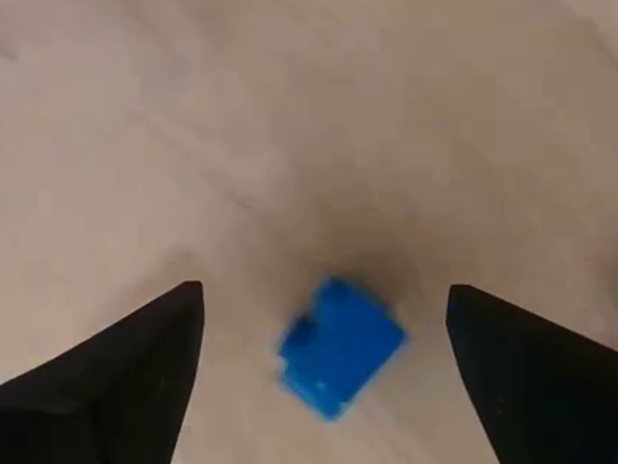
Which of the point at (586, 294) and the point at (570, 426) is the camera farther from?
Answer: The point at (586, 294)
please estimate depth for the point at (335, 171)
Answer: Roughly 15.9 cm
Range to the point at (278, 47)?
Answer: Roughly 15.8 cm
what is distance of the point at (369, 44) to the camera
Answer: Roughly 15.6 cm
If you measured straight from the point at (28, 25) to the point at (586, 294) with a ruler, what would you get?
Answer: Roughly 21.2 cm
